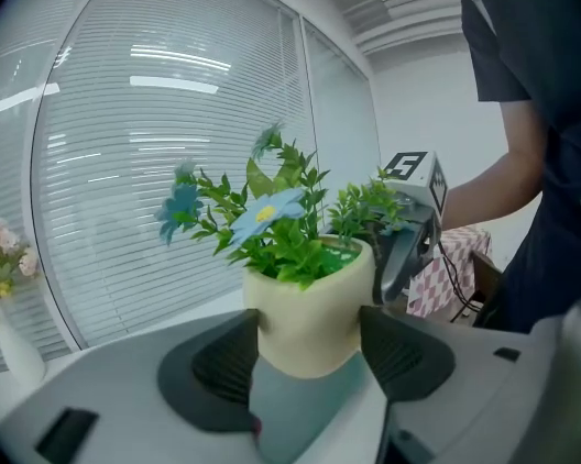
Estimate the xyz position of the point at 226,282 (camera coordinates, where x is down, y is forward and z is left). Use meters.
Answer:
(0.160, 0.512, 0.208)

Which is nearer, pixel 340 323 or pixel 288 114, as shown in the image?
pixel 340 323

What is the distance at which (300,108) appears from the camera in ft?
2.170

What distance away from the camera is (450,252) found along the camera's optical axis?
60.7cm

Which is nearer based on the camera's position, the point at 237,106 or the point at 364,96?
the point at 237,106

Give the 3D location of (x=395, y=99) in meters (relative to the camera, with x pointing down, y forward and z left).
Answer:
(-1.311, 1.162, -0.994)

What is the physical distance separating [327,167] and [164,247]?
2.537 feet

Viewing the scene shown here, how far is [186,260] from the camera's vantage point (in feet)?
1.421

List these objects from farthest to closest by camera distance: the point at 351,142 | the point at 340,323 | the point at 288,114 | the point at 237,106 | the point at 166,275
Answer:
the point at 351,142, the point at 288,114, the point at 237,106, the point at 166,275, the point at 340,323

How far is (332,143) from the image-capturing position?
33.08 inches

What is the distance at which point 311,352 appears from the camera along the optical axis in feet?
0.271

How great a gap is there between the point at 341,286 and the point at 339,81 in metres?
1.362

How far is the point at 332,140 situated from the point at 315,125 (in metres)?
0.161

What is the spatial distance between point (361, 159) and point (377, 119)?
28.18 inches

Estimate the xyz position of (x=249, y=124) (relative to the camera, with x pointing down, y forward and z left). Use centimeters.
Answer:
(-37.1, 51.4, 14.9)

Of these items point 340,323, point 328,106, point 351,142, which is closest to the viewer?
point 340,323

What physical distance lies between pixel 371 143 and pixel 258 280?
1553 millimetres

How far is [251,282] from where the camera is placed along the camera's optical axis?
9.3cm

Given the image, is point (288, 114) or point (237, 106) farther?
point (288, 114)

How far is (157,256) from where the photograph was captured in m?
0.382

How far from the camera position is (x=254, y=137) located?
532 mm

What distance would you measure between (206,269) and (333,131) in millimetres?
933

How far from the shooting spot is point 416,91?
1015 mm
